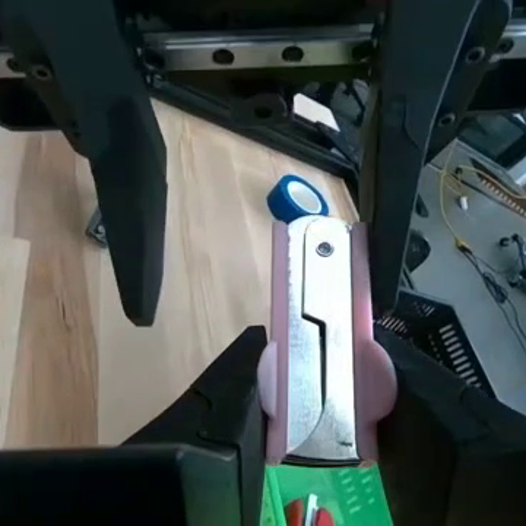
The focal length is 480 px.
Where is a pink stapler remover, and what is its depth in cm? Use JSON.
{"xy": [326, 366], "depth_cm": 8.8}
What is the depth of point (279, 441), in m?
0.08
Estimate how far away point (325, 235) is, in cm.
9.8
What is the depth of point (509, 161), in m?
4.96
